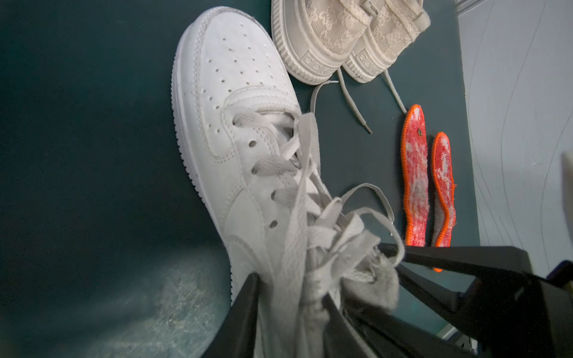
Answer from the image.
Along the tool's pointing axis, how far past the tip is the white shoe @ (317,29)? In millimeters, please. 143
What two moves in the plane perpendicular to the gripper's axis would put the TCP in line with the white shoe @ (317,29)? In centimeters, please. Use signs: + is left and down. [-2.8, -11.5]
